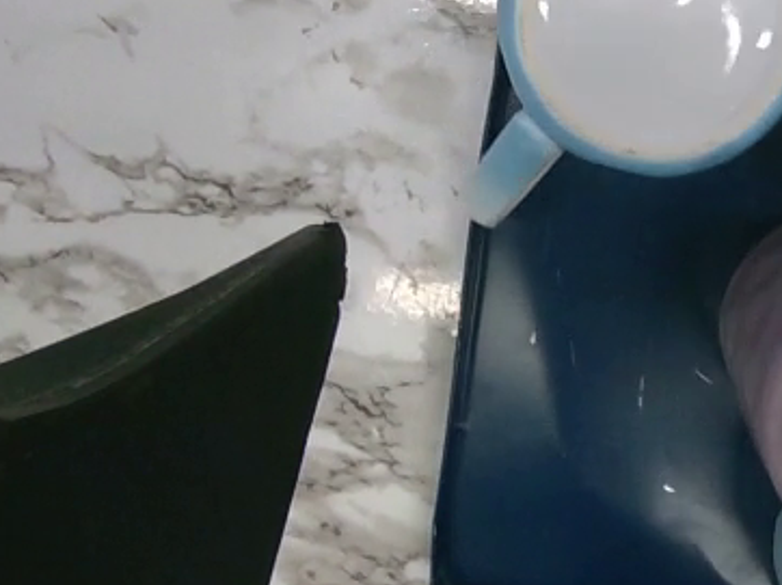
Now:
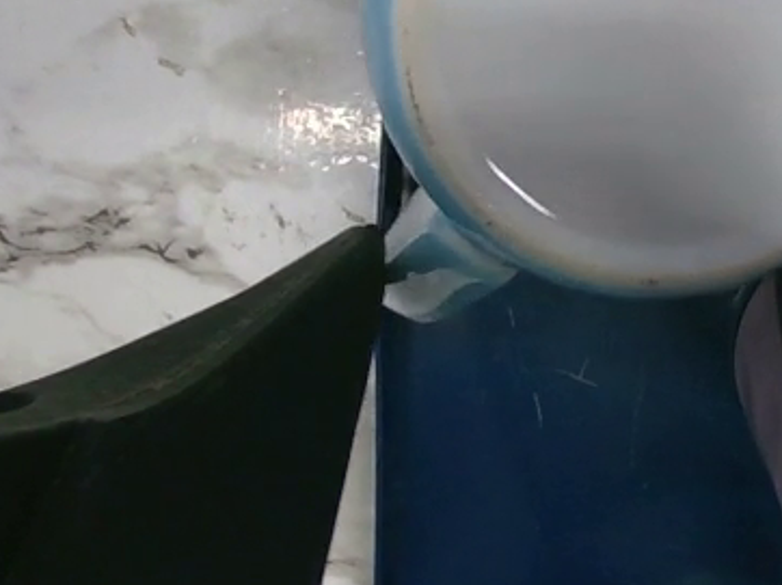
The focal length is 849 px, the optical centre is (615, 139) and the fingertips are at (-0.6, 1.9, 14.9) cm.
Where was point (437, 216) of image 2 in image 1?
[523, 117]
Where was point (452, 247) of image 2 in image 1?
[527, 129]
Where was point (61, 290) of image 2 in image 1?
[259, 233]
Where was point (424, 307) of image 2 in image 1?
[500, 207]
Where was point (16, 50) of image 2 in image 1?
[266, 68]
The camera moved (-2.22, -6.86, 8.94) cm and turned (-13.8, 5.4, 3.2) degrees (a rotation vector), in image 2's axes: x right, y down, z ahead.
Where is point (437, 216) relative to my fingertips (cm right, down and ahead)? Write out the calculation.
Match in image 1: (523, 117)
Lens distortion: small
Corrected for the turn = (523, 117) rotated by (13.8, -5.4, -3.2) degrees = (429, -87)
Parallax in y = -87 - 216 = -303 px
Pixels from centre = -87 - 139 = -226 px
Depth = (focal length * move down - pixels from centre * move ahead) / parallax = (849 * (-6.86) - (-226) * 8.94) / (-303) = (-5824.14 - (-2020.44)) / (-303) = -3803.7 / (-303) = 12.6 cm
Right of the camera = (x - centre x) * depth / focal length = (437 - 615) * 12.6 / 849 = -2.6 cm
Down from the camera = (y - centre y) * depth / focal length = (216 - 139) * 12.6 / 849 = 1.1 cm
From the fingertips = (right, down, depth) - fingertips = (-2.6, 1.1, 12.6) - (-0.6, 1.9, 14.9) = (-2.0, -0.8, -2.3) cm
If I closed now, would that point be between the fingertips? no
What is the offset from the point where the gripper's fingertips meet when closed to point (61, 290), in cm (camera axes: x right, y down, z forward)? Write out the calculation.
Match in image 1: (259, 233)
Lens distortion: small
Corrected for the turn = (259, 233) rotated by (13.8, -5.4, -3.2) degrees = (161, 50)
Parallax in y = 50 - 290 = -240 px
Pixels from centre = 50 - 139 = -89 px
Depth = (focal length * move down - pixels from centre * move ahead) / parallax = (849 * (-6.86) - (-89) * 8.94) / (-240) = (-5824.14 - (-795.66)) / (-240) = -5028.48 / (-240) = 21.0 cm
Right of the camera ~ -13.9 cm
Down from the camera ~ 3.8 cm
From the fingertips = (right, down, depth) - fingertips = (-13.9, 3.8, 21.0) - (-0.6, 1.9, 14.9) = (-13.3, 1.9, 6.1) cm
If I closed now, would that point be between the fingertips? no
